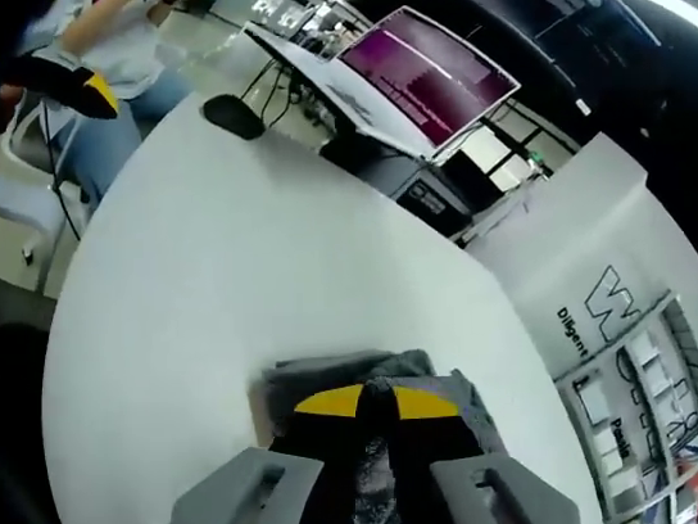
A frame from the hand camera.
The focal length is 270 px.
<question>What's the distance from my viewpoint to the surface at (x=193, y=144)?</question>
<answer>9.6 in.</answer>
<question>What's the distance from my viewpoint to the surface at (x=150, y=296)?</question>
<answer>5.3 in.</answer>
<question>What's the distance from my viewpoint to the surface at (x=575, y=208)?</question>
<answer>73.6 in.</answer>
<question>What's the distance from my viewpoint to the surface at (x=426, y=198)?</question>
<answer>89.8 in.</answer>
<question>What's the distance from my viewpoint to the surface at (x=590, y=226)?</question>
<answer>68.4 in.</answer>
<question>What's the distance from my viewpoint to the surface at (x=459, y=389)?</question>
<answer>8.1 in.</answer>
